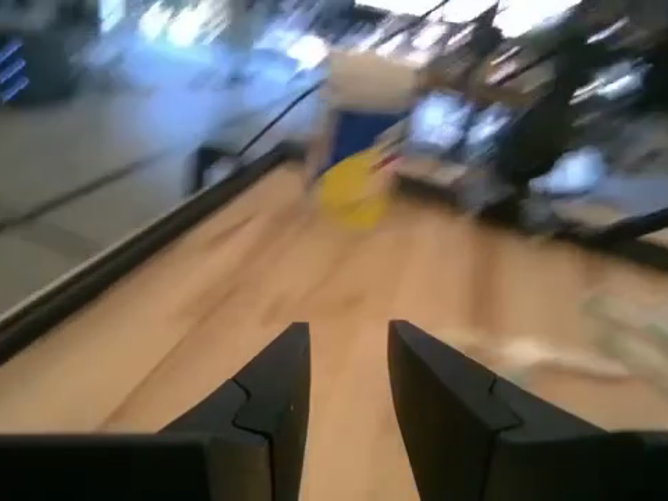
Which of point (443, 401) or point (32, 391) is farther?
point (32, 391)

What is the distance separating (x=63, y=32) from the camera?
10.193 ft

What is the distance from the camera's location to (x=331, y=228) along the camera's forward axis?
57.4cm

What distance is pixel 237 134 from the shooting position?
131.28 inches

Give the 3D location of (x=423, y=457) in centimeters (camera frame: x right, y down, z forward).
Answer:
(1.7, 3.8, 8.4)

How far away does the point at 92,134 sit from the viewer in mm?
2880

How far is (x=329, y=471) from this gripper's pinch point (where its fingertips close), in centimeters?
22.5

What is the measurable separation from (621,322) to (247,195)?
478mm

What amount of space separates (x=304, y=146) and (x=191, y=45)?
15.262 feet

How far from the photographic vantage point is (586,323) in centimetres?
50.0

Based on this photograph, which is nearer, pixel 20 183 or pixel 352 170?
pixel 352 170

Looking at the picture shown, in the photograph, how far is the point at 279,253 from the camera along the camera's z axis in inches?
20.02

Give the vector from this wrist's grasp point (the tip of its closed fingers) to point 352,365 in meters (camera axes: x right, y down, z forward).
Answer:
(0.011, 0.077, 0.272)

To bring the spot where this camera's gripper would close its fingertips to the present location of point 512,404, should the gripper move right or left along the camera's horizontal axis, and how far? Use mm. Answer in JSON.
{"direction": "right", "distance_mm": 21}

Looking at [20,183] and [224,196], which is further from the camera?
[20,183]

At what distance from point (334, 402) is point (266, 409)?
298 mm

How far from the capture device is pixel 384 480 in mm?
298

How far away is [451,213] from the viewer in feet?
2.264

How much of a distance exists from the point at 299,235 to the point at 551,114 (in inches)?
14.15

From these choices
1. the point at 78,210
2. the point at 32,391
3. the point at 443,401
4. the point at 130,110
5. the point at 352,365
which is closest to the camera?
the point at 443,401

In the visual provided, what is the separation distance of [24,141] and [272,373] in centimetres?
322.9

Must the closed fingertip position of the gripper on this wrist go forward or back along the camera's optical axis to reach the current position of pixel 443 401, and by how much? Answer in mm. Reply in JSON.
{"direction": "back", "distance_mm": 36}

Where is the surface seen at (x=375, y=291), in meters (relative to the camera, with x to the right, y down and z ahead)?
(0.043, 0.043, 0.481)

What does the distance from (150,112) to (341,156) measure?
11.104 ft

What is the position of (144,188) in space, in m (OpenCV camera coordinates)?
(-1.032, -0.337, 2.394)

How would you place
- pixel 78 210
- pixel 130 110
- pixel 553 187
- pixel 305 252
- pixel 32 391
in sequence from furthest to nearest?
pixel 130 110, pixel 78 210, pixel 553 187, pixel 305 252, pixel 32 391

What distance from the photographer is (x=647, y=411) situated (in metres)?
0.400
